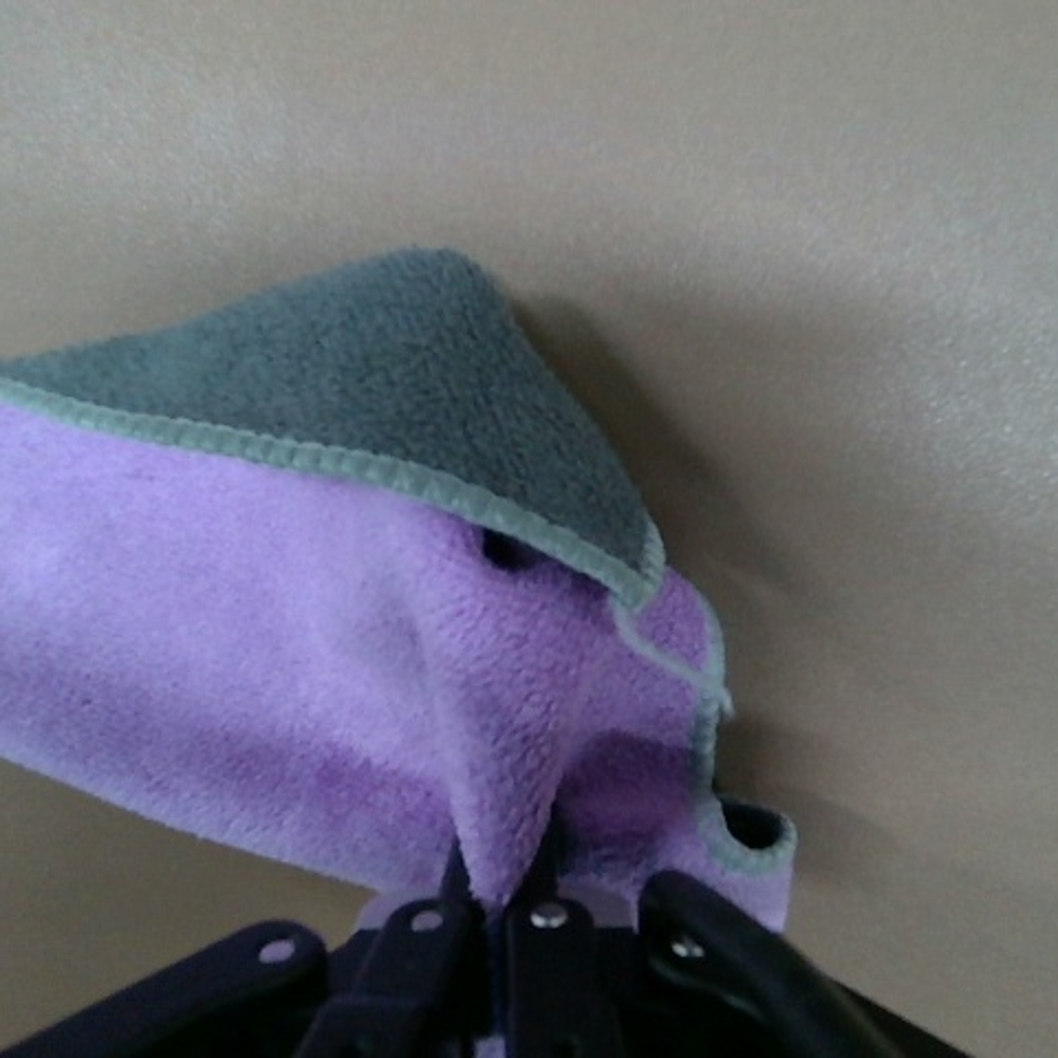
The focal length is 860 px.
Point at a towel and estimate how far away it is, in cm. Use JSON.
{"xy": [289, 571], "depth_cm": 15.4}
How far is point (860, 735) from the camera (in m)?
0.15
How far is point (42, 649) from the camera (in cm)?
16.5
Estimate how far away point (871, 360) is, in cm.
14.1
